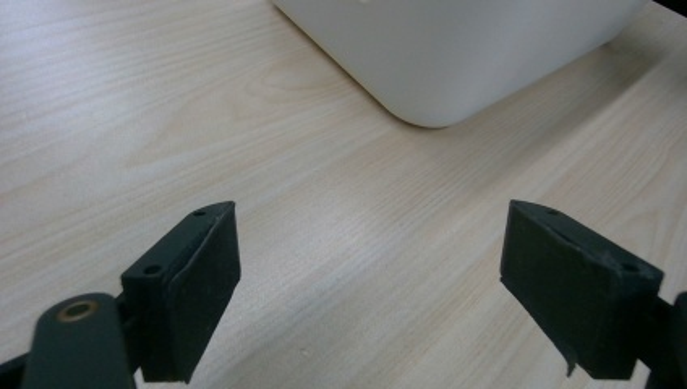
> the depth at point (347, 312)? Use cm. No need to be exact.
Approximately 14 centimeters
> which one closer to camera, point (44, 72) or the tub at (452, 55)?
The tub at (452, 55)
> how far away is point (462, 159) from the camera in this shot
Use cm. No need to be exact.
Approximately 19 centimeters
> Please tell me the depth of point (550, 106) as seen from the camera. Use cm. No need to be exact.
Approximately 24 centimeters
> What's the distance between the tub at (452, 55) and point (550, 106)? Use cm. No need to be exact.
Approximately 12 centimeters
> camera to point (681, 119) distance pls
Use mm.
Approximately 254 millimeters
